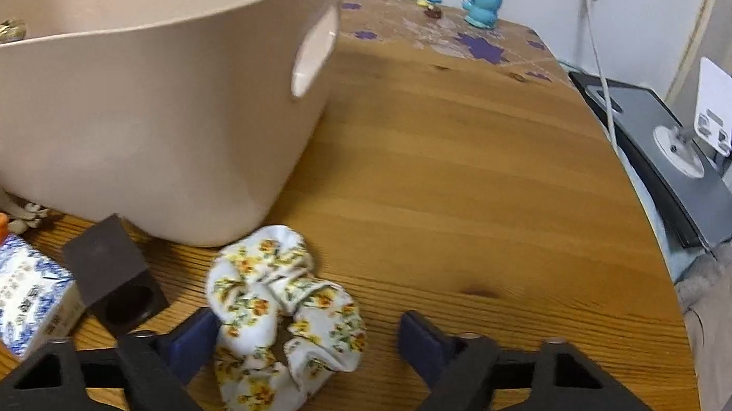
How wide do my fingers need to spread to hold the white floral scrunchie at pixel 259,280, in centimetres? 5.1 cm.
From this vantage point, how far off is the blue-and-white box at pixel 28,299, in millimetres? 141 mm.
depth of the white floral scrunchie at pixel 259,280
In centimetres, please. 14.7 cm.
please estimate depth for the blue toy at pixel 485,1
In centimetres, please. 39.6 cm.
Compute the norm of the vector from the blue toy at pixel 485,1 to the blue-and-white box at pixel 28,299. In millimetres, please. 536 mm.
